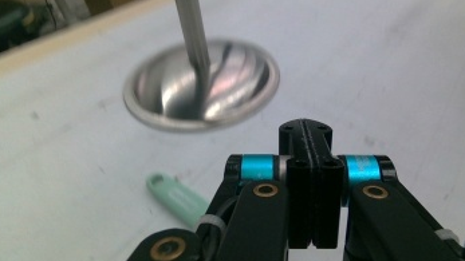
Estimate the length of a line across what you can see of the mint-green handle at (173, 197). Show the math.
Actual size ≈ 1.7 cm
Edge pixels: (167, 206), (183, 185)
Size in pixels = sqrt((183 - 167)^2 + (206 - 185)^2) = 26 px
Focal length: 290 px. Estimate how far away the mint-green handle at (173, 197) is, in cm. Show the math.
Distance from the camera = focal length * actual size / size in pixels = 290 * 1.7 / 26 = 19.0 cm
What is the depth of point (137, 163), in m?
0.21
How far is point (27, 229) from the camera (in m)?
0.18
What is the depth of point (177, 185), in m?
0.20
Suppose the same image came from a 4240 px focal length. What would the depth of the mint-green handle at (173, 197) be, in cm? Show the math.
Distance from the camera = focal length * actual size / size in pixels = 4240 * 1.7 / 26 = 277.2 cm
